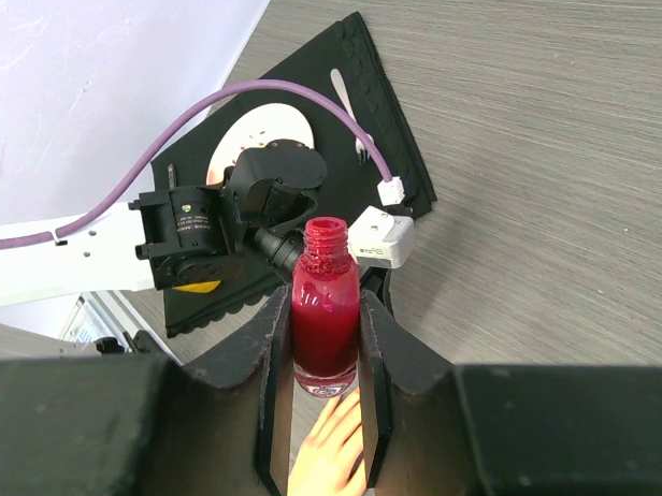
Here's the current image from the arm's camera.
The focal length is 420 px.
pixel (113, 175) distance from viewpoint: 31 inches
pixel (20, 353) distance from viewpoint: 17 inches
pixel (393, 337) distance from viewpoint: 4 inches
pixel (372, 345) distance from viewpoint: 4 inches
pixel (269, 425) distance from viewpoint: 3 inches
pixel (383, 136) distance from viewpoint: 22 inches
